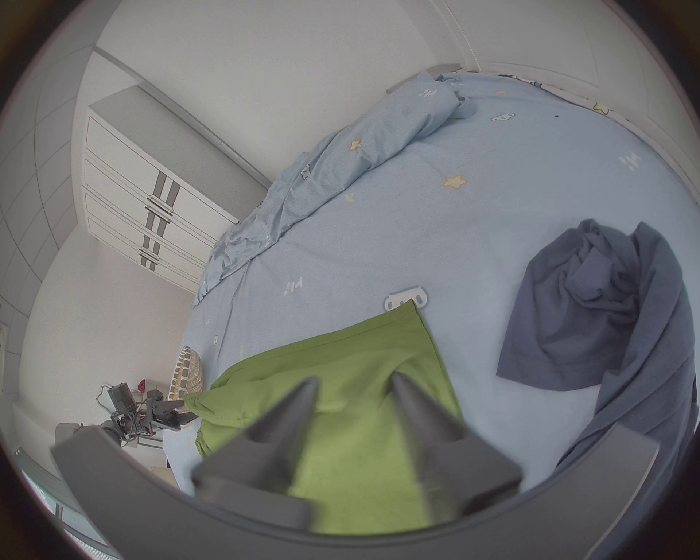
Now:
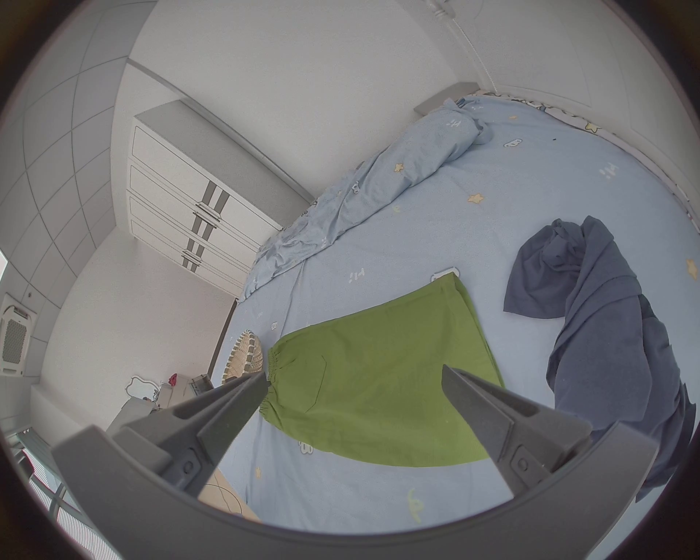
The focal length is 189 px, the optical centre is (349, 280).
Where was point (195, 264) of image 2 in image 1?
[153, 262]
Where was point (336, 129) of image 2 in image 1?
[300, 111]
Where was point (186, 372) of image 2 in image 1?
[153, 377]
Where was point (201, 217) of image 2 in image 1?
[154, 211]
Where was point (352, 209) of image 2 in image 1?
[299, 199]
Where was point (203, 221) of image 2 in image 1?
[157, 216]
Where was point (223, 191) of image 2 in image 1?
[174, 183]
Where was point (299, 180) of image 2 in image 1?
[260, 168]
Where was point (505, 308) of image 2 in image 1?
[500, 372]
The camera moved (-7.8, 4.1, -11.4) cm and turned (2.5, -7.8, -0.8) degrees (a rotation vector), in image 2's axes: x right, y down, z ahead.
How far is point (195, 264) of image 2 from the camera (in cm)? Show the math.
Same point in image 1: (153, 262)
Lens distortion: too large to triangulate
Depth ≈ 184.8 cm
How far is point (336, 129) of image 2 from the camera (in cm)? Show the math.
Same point in image 1: (300, 111)
Lens distortion: too large to triangulate
Depth ≈ 118.1 cm
